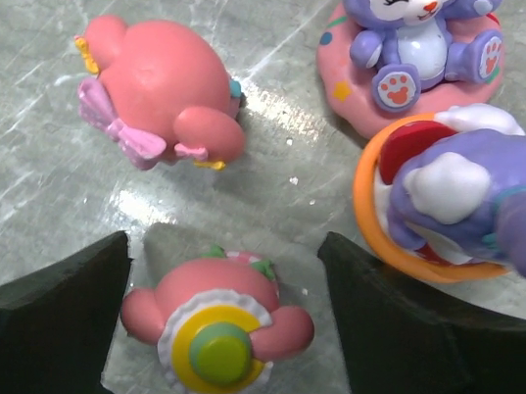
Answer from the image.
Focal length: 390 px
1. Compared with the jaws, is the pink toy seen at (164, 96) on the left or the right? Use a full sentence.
In this image, the pink toy seen at (164, 96) sits on the gripper's left.
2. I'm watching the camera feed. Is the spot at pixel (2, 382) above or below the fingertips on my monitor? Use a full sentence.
In the photo, the spot at pixel (2, 382) is below the fingertips.
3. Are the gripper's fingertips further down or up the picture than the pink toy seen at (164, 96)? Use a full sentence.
The gripper's fingertips are further down in the picture.
